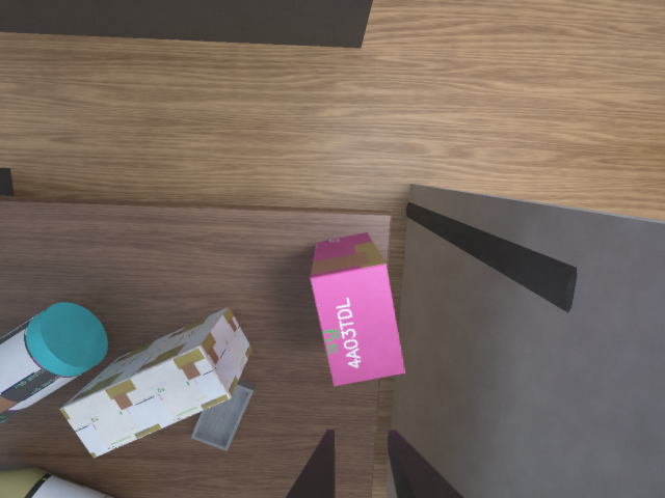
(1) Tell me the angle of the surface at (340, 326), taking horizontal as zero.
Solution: 0 degrees
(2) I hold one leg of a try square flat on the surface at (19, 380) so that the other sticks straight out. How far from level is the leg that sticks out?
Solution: 78 degrees
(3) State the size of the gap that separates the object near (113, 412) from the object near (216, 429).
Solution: 0.3 in
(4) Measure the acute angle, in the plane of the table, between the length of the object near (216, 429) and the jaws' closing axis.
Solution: 67 degrees
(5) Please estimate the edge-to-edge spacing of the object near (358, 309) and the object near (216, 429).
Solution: 4.1 in
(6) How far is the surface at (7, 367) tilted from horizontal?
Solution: 13 degrees
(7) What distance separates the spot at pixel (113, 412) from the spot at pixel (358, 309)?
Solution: 8.3 in
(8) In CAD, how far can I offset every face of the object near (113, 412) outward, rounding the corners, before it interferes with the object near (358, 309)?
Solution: 3.4 in
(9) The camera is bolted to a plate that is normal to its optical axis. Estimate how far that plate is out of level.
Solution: 12 degrees
